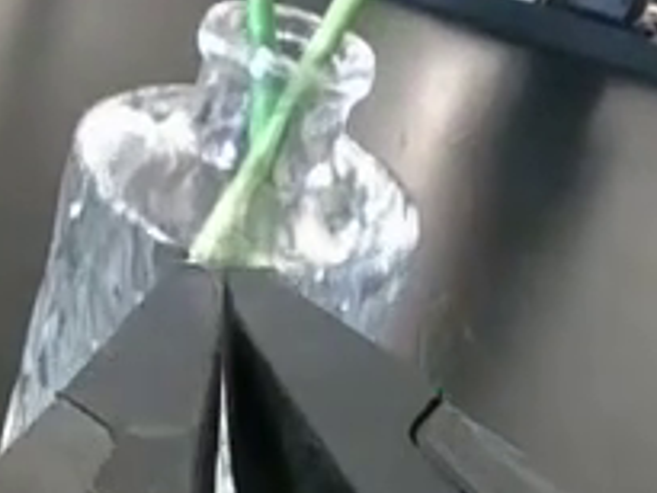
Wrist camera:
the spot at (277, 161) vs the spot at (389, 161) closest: the spot at (277, 161)
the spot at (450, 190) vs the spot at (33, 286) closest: the spot at (33, 286)
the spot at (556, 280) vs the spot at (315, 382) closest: the spot at (315, 382)
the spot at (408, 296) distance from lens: 32.4 centimeters
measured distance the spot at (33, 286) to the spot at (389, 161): 17.0 centimeters
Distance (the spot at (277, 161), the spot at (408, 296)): 17.3 centimeters
